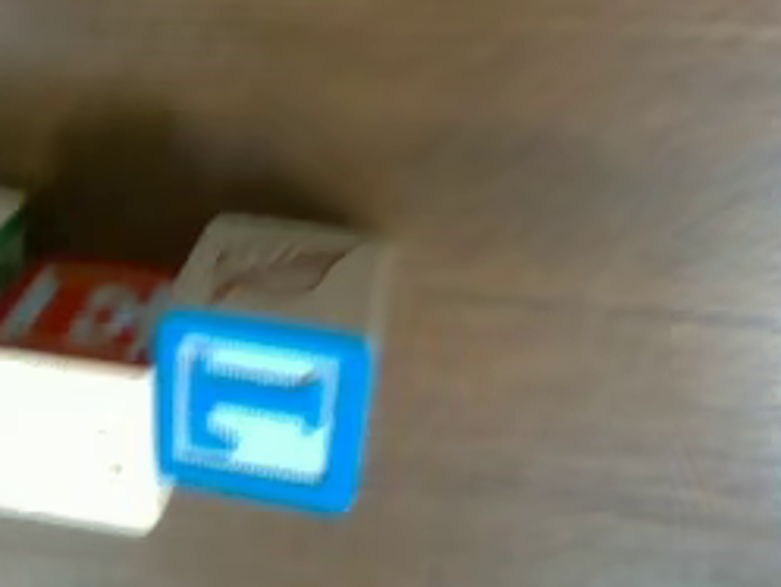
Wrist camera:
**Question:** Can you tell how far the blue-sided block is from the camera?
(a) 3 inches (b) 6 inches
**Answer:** b

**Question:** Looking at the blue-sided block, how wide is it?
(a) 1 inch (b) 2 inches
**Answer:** a

